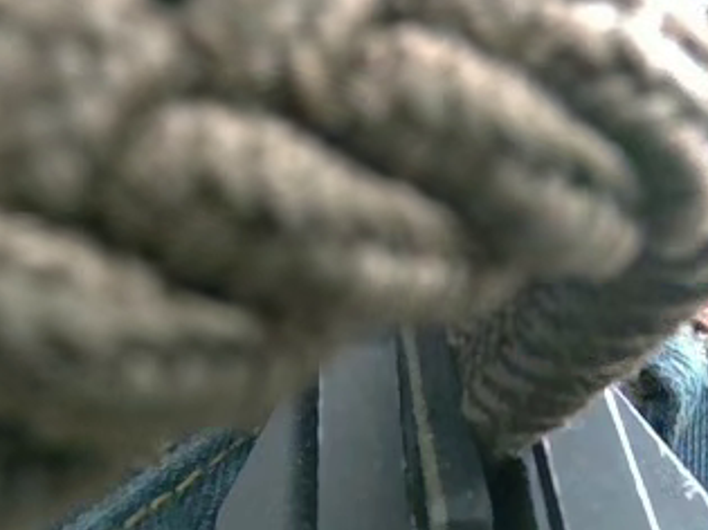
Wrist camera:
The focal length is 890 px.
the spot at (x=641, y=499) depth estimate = 0.06 metres
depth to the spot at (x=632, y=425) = 0.07 metres
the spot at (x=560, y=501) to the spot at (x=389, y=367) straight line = 0.02 metres
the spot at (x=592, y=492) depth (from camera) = 0.06 metres
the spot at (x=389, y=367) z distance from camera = 0.07 metres
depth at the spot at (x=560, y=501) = 0.06 metres
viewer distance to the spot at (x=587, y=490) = 0.06 metres
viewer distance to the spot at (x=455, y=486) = 0.06 metres
